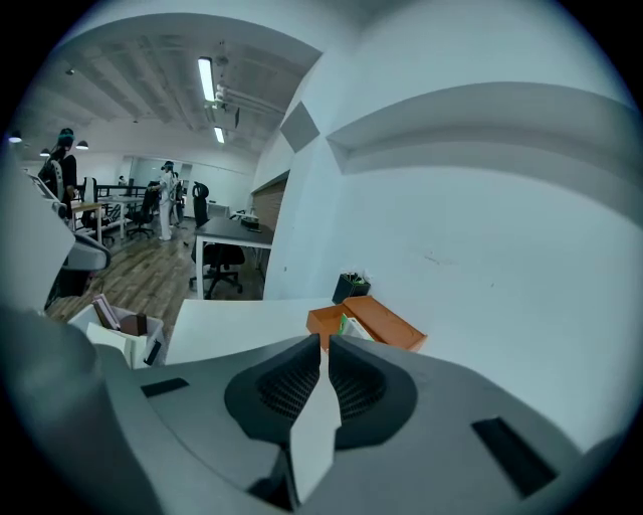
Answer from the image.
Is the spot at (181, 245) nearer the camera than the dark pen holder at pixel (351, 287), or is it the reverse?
That's the dark pen holder at pixel (351, 287).
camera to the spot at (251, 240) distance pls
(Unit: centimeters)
I'd say 134.2 cm.
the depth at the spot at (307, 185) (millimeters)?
About 756 mm from the camera.
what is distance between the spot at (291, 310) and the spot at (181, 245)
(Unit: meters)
approx 3.381 m
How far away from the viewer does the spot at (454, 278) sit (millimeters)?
Approximately 351 mm.
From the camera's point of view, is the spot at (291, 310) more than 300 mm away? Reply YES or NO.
YES.
